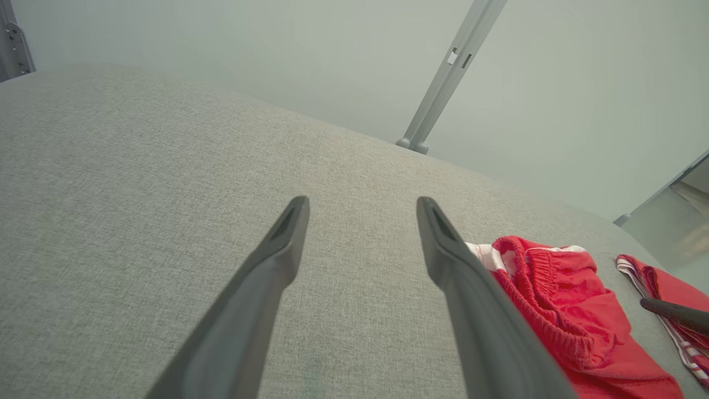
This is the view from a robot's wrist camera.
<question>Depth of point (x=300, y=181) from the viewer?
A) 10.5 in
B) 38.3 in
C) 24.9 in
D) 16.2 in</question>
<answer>A</answer>
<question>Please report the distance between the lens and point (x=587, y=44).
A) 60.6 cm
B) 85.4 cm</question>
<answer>A</answer>
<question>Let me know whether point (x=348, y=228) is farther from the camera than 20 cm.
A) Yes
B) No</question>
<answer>A</answer>
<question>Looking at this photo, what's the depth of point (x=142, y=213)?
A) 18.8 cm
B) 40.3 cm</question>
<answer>A</answer>
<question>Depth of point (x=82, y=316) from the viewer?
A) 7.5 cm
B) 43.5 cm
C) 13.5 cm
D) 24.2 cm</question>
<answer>C</answer>
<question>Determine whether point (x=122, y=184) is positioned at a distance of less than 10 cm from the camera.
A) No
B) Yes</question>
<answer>A</answer>
